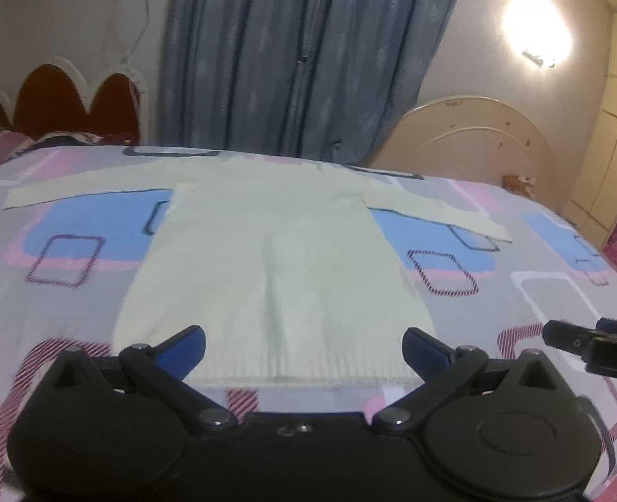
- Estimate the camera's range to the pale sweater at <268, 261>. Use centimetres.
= 39.2
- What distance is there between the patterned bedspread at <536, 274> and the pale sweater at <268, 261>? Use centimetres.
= 54.4
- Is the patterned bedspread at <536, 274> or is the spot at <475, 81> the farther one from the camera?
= spot at <475, 81>
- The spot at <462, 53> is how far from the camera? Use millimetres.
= 1302
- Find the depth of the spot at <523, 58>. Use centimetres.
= 130.8
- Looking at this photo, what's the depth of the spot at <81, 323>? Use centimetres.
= 24.8
